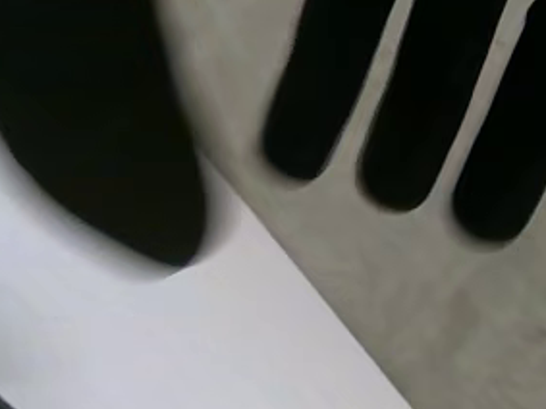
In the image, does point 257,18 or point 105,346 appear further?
point 257,18

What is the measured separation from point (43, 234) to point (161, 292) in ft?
0.32

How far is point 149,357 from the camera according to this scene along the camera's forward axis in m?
0.53

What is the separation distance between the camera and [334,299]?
0.82 m

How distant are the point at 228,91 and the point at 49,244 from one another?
1.366ft

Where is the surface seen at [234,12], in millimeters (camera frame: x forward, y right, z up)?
(939, -43, 225)

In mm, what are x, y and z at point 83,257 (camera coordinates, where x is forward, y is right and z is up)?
(579, -137, -40)

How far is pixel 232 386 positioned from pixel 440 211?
308 mm

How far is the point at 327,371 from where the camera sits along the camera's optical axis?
2.273 feet

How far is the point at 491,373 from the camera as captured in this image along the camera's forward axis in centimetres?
71.1

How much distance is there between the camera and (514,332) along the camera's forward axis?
703 millimetres

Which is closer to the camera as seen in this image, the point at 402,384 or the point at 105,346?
the point at 105,346

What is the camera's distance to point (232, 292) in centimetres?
69.5

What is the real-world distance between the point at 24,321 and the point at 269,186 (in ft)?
1.45

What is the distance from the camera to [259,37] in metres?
0.91

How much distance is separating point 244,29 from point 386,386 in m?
0.45

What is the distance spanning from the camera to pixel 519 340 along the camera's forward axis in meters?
0.70

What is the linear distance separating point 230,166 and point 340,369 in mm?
305

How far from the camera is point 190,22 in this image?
978mm

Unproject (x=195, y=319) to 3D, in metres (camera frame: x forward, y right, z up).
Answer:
(0.614, -0.060, -0.092)
